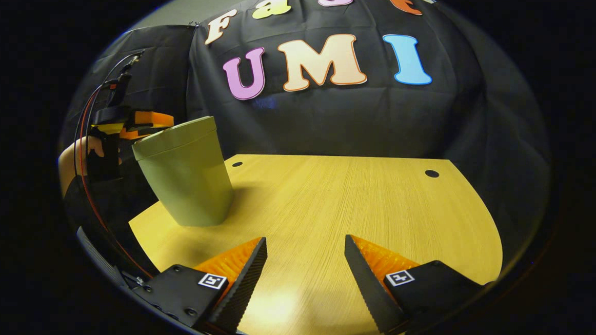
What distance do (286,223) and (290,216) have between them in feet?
0.093

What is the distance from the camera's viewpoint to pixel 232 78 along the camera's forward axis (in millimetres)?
710

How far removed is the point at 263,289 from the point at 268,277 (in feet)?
0.087

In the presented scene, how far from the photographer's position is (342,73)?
52.7 cm

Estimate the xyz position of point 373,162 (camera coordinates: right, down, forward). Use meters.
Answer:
(0.274, -0.023, 0.575)

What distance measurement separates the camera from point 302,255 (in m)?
0.252

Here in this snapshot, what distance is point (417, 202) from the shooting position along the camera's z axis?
326 millimetres

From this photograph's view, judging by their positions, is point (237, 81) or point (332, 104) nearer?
point (332, 104)

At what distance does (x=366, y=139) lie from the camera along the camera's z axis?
2.004ft

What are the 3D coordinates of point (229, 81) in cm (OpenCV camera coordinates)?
(-35.8, -51.6, 72.2)

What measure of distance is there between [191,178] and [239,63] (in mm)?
720

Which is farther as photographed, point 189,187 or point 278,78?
point 278,78

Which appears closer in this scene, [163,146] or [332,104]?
[163,146]

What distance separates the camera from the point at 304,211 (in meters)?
0.373

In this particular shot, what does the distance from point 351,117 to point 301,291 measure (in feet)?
2.045

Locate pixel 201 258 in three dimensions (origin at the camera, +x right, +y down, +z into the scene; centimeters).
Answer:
(-19.9, 20.5, 25.3)

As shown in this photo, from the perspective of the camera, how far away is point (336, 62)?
517mm

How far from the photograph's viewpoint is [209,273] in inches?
2.64

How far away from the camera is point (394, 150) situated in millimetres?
582

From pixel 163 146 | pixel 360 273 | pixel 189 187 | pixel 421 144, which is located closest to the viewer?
pixel 360 273

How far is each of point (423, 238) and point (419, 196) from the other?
156 mm

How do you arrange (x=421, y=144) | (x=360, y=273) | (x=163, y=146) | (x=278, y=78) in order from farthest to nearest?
(x=278, y=78) > (x=421, y=144) > (x=163, y=146) > (x=360, y=273)

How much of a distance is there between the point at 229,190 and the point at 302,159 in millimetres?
344
